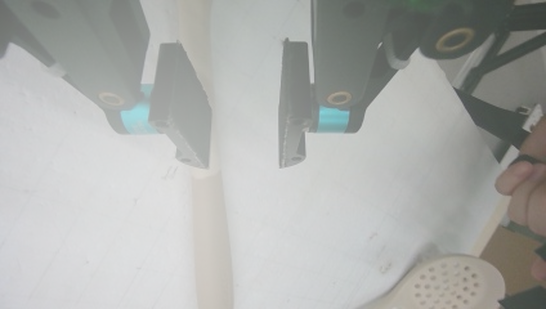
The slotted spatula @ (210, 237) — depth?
156 mm

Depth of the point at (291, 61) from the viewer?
81 mm

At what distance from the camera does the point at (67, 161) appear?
119 mm

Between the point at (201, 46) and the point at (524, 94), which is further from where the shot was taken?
The point at (524, 94)

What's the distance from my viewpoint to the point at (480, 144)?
301 mm

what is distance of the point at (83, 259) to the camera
135 mm

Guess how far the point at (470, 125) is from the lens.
277 mm

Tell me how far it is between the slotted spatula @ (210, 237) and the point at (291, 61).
113 mm

